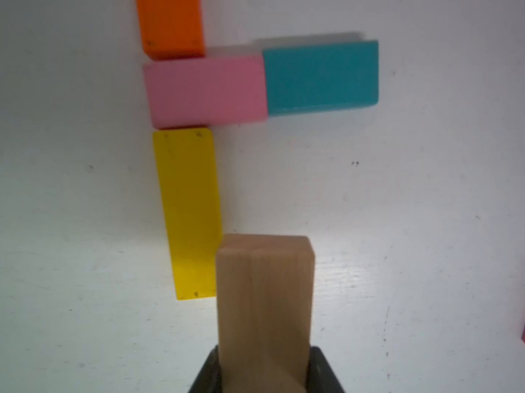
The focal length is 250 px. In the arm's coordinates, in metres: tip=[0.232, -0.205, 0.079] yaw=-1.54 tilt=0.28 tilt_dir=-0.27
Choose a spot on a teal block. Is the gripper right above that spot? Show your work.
Teal block: pixel (321, 76)
Where the gripper would land: (268, 359)
Error right in the image: about 0.032 m
Error up in the image: about 0.108 m
Image right, in the arm's axes = (cos(yaw), sin(yaw)) = (cos(-1.54), sin(-1.54)) = (0.031, -1.000)
Image up, in the arm's axes = (-sin(yaw), cos(yaw)) = (1.000, 0.031)
Move = error right * image right + error up * image up = 0.032 * (0.031, -1.000) + 0.108 * (1.000, 0.031) = (0.109, -0.029) m
New position = tip + move = (0.232, -0.205) + (0.109, -0.029) = (0.341, -0.234) m
Distance to move = sqrt(0.109^2 + (-0.029)^2) = 0.113 m
Lined up (within 0.02 m)? 0.113 >= 0.02, so no
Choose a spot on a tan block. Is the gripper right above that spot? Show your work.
Tan block: pixel (264, 307)
Where the gripper would land: (268, 359)
Error right in the image: about -0.002 m
Error up in the image: about 0.029 m
Image right, in the arm's axes = (cos(yaw), sin(yaw)) = (cos(-1.54), sin(-1.54)) = (0.031, -1.000)
Image up, in the arm's axes = (-sin(yaw), cos(yaw)) = (1.000, 0.031)
Move = error right * image right + error up * image up = -0.002 * (0.031, -1.000) + 0.029 * (1.000, 0.031) = (0.029, 0.003) m
New position = tip + move = (0.232, -0.205) + (0.029, 0.003) = (0.261, -0.202) m
Distance to move = sqrt(0.029^2 + 0.003^2) = 0.029 m
Lined up (within 0.02 m)? 0.029 >= 0.02, so no
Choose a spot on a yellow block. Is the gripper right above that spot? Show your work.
Yellow block: pixel (188, 213)
Where the gripper would land: (268, 359)
Error right in the image: about -0.039 m
Error up in the image: about 0.044 m
Image right, in the arm's axes = (cos(yaw), sin(yaw)) = (cos(-1.54), sin(-1.54)) = (0.031, -1.000)
Image up, in the arm's axes = (-sin(yaw), cos(yaw)) = (1.000, 0.031)
Move = error right * image right + error up * image up = -0.039 * (0.031, -1.000) + 0.044 * (1.000, 0.031) = (0.043, 0.040) m
New position = tip + move = (0.232, -0.205) + (0.043, 0.040) = (0.275, -0.165) m
Distance to move = sqrt(0.043^2 + 0.040^2) = 0.059 m
Lined up (within 0.02 m)? 0.059 >= 0.02, so no
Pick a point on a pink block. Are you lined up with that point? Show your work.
Pink block: pixel (204, 89)
Where the gripper would land: (268, 359)
Error right in the image: about -0.027 m
Error up in the image: about 0.103 m
Image right, in the arm's axes = (cos(yaw), sin(yaw)) = (cos(-1.54), sin(-1.54)) = (0.031, -1.000)
Image up, in the arm's axes = (-sin(yaw), cos(yaw)) = (1.000, 0.031)
Move = error right * image right + error up * image up = -0.027 * (0.031, -1.000) + 0.103 * (1.000, 0.031) = (0.102, 0.030) m
New position = tip + move = (0.232, -0.205) + (0.102, 0.030) = (0.334, -0.175) m
Distance to move = sqrt(0.102^2 + 0.030^2) = 0.106 m
Lined up (within 0.02 m)? 0.106 >= 0.02, so no
